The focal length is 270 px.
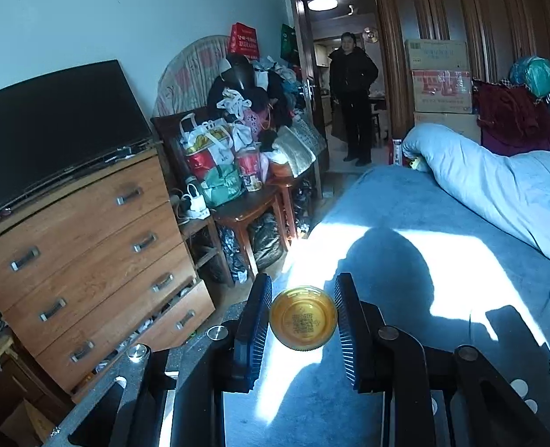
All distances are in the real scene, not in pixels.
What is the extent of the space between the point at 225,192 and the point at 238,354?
1.388 meters

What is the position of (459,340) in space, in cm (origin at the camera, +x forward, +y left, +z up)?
(36.9, -32.3, -21.6)

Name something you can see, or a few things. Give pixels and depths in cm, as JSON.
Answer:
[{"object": "yellow bottle cap", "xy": [303, 324], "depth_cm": 10.2}, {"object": "blue bed", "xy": [388, 215], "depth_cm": 82.6}]

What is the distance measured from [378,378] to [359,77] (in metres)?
3.218

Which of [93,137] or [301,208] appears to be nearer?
[93,137]

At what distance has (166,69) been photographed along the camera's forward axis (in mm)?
1290

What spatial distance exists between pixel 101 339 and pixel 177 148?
0.996m

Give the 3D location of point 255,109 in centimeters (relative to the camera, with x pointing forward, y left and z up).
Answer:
(153.6, 12.8, 68.7)

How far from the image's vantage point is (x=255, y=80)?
155.9 centimetres

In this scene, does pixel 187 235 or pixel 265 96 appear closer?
pixel 187 235

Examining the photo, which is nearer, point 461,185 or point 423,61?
point 461,185

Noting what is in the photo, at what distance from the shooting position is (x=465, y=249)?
0.596 m

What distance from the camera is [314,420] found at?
311mm

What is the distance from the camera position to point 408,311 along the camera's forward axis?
0.467m

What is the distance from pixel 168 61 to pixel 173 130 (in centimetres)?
44.2

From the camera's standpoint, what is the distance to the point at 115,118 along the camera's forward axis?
96.5 cm

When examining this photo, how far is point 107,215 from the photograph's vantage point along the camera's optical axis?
78.7 cm

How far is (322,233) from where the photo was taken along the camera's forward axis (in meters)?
0.795
